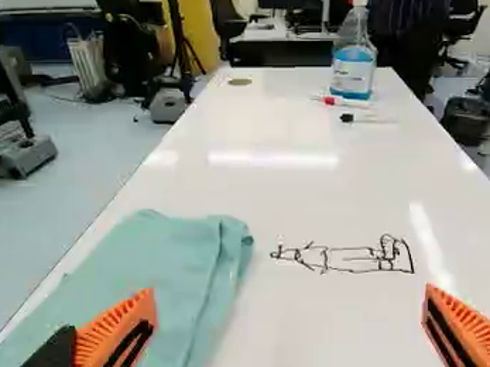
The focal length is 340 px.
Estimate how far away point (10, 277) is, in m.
1.44
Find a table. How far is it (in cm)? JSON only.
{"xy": [300, 182], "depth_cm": 52.1}
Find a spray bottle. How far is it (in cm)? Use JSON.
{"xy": [356, 62], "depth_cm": 79.5}
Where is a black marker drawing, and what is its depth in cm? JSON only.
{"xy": [346, 256], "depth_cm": 38.4}
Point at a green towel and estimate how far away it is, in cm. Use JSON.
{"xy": [160, 278], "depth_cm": 32.6}
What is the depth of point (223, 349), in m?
0.28
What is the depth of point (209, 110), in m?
0.77
